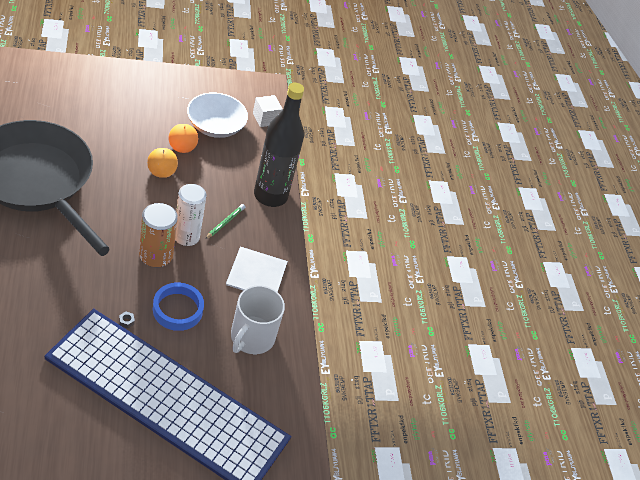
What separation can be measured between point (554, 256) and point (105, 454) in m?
2.130

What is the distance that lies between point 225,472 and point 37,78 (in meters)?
1.038

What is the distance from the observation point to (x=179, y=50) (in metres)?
3.486

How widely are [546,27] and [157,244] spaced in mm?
3030

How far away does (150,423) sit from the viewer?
4.853ft

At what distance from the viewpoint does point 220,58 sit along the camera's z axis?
3506 mm

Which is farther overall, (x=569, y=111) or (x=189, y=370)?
(x=569, y=111)

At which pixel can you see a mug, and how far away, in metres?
(258, 310), 1.660 metres

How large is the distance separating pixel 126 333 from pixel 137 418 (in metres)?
0.172

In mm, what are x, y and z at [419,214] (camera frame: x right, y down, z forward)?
(361, -93, 3170)

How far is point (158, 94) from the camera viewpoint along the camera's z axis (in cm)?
202.8

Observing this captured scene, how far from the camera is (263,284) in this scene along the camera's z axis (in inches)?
68.07

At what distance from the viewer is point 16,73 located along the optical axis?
197.6 cm

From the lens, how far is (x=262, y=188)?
6.049 ft

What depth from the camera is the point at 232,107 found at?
2.017 meters

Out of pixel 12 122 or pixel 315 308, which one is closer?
pixel 12 122

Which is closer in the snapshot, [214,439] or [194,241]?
[214,439]

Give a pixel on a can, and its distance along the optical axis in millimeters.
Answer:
(190, 214), 1681 millimeters

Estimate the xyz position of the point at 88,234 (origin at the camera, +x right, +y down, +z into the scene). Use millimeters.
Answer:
(-435, -10, 1644)
